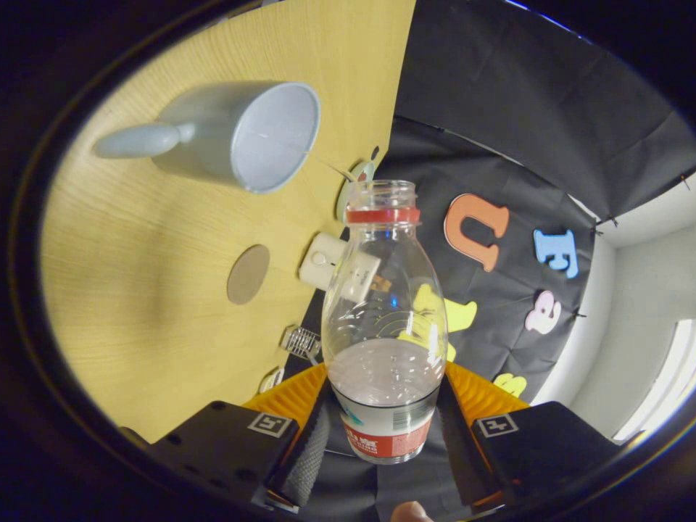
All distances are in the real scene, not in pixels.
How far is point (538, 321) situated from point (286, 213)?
3.973 ft

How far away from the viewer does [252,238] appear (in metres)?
0.340

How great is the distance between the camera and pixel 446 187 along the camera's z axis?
2.923 feet

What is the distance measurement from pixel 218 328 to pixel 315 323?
0.538 m

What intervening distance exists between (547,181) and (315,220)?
1.252m

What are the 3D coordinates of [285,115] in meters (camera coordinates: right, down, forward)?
(-0.035, -0.082, 0.094)

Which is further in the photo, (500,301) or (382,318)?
(500,301)

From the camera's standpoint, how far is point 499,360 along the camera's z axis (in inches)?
33.16

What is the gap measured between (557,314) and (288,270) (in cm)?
130.7

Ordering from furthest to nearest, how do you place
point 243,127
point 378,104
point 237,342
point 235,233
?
1. point 378,104
2. point 237,342
3. point 235,233
4. point 243,127

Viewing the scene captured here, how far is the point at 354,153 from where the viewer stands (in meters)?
0.582

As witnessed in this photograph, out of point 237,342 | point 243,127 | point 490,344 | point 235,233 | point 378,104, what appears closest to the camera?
point 243,127

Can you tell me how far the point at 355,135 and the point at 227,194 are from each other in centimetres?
42.2

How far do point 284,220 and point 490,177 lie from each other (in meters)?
0.976

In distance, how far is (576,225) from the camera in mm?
895

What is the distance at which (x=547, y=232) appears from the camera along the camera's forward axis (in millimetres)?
893

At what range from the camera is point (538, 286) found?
86.8cm

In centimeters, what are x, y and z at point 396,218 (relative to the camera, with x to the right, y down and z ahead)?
(2.0, -2.0, 9.4)

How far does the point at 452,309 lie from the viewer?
0.853 m

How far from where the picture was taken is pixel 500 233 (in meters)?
0.883

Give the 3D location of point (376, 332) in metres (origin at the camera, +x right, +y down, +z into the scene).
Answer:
(0.011, 0.034, 0.093)

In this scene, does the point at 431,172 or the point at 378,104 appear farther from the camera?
the point at 431,172

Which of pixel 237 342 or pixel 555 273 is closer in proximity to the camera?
pixel 237 342
